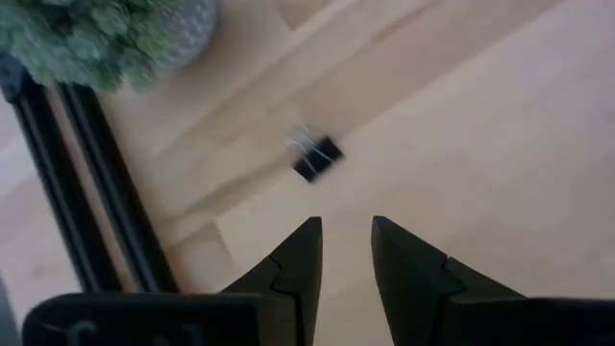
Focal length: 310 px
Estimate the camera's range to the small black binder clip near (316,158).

About 22.3 cm

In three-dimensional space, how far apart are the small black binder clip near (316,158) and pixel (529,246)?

About 14.7 cm

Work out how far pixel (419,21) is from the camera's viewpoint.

About 21.6 cm

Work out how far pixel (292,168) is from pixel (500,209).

About 14.2 cm

